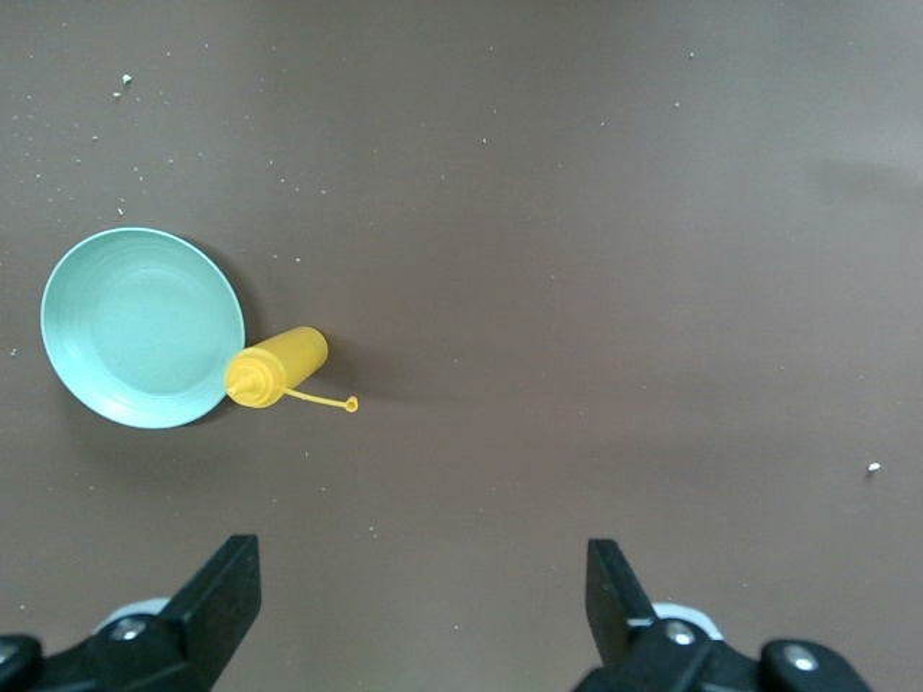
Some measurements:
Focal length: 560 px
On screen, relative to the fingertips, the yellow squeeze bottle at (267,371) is higher.
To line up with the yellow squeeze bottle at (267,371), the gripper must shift left.
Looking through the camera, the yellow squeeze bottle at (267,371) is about 41.9 centimeters away.
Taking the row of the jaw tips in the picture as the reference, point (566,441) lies above it.
